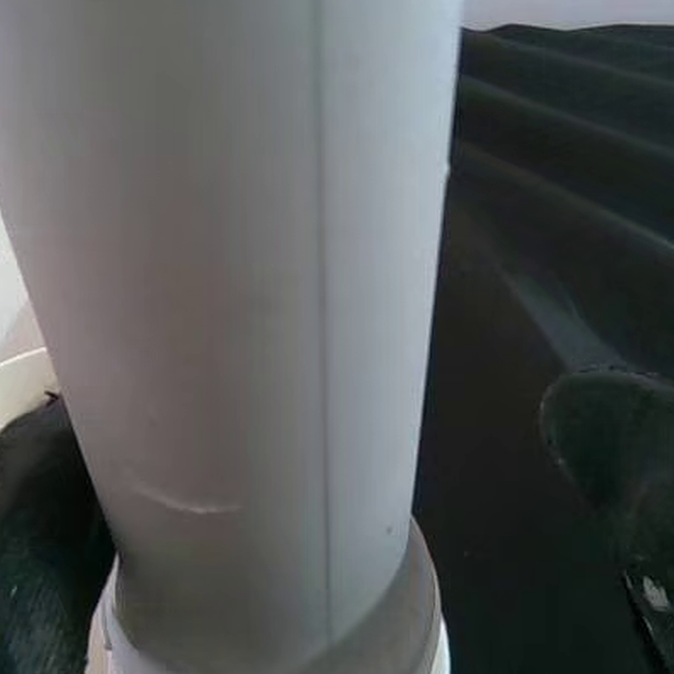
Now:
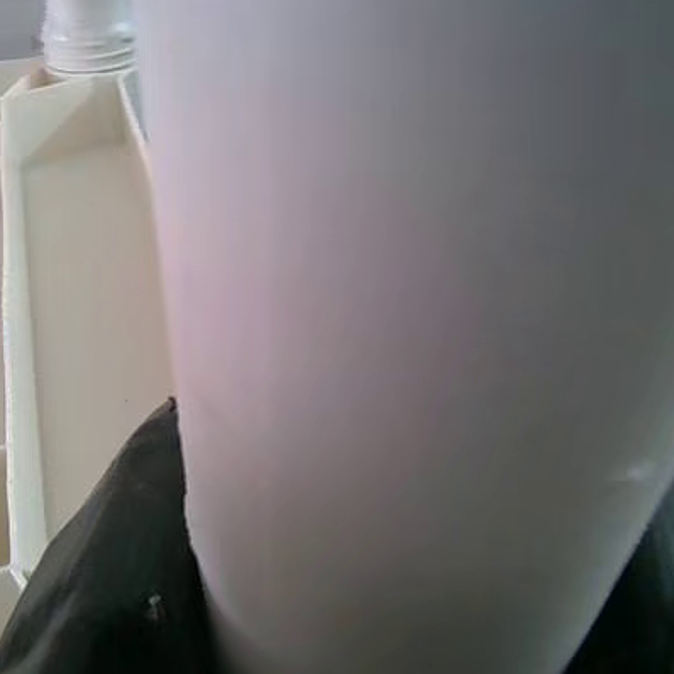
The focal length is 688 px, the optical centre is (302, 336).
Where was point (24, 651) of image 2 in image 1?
on the gripper
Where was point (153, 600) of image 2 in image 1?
on the gripper
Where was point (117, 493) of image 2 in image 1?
on the gripper
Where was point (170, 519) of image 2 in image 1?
on the gripper
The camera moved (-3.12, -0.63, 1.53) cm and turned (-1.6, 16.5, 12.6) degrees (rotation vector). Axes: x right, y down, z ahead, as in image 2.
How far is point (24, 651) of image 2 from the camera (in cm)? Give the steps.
In image 1: it moves with the camera, so can't triangulate
Depth ≈ 5.8 cm
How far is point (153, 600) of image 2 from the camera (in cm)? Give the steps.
In image 1: it moves with the camera, so can't triangulate
Depth ≈ 5.7 cm
